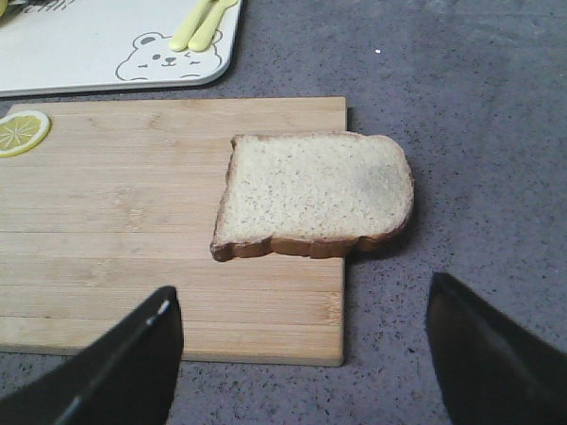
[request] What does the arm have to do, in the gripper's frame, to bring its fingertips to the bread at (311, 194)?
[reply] right 0.5 cm, down 4.9 cm, forward 20.9 cm
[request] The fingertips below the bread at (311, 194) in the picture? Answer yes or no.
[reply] yes
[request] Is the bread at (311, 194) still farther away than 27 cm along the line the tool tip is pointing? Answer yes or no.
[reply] no
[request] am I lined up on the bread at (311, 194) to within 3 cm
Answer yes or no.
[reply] no
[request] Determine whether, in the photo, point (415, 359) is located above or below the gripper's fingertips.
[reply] below
